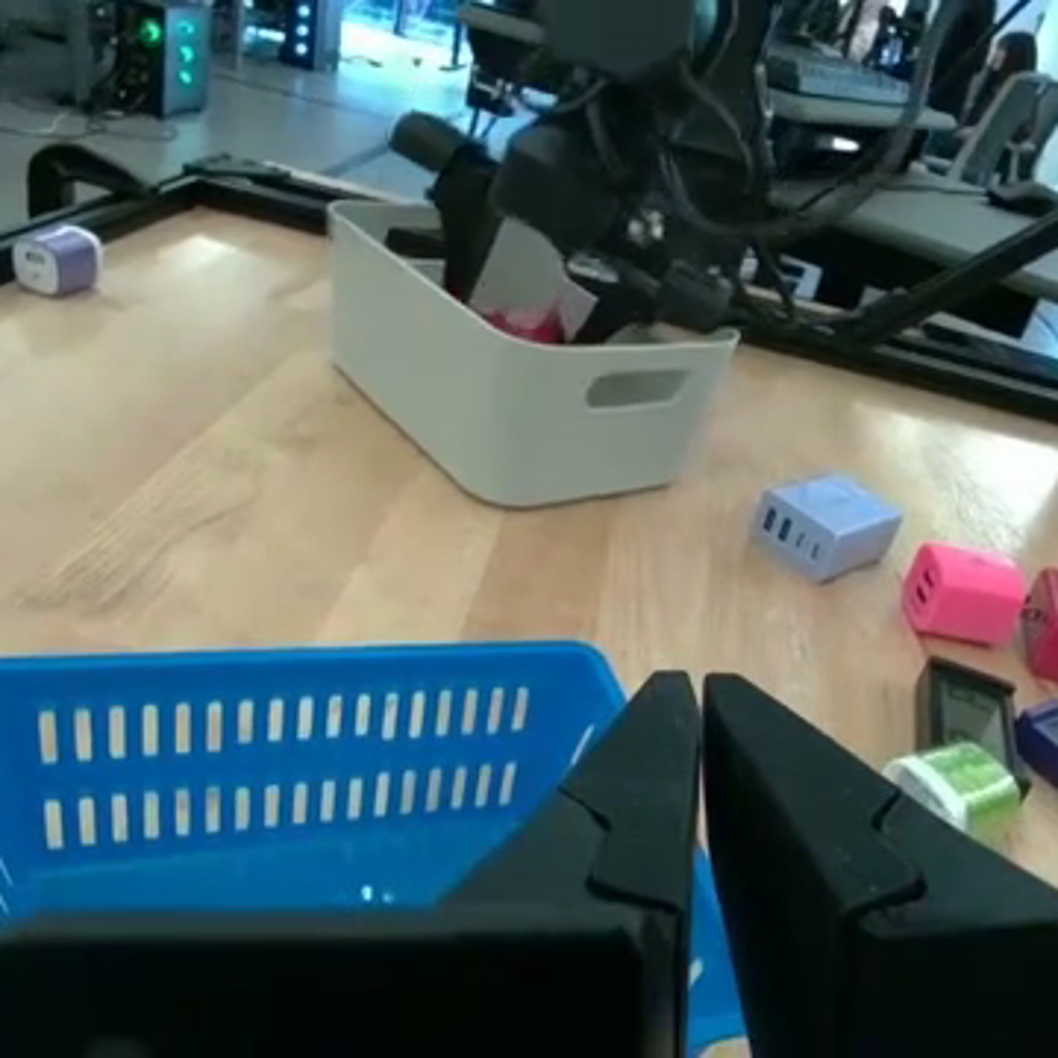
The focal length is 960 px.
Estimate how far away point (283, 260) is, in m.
0.649
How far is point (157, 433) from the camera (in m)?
0.418
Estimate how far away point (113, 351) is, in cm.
47.7
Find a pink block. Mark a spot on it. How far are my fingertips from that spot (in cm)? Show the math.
Where the fingertips would meet: at (695, 704), depth ≈ 11.0 cm
Pink block: at (962, 589), depth ≈ 40.8 cm
Ahead = object depth - fingertip depth = 40.8 - 11.0 = 29.8 cm
Right of the fingertips ≈ 14.2 cm
Down from the fingertips ≈ 0.3 cm
Straight-line distance = sqrt(ahead^2 + right^2 + down^2) = sqrt(29.8^2 + 14.2^2 + 0.3^2) = 33.0 cm
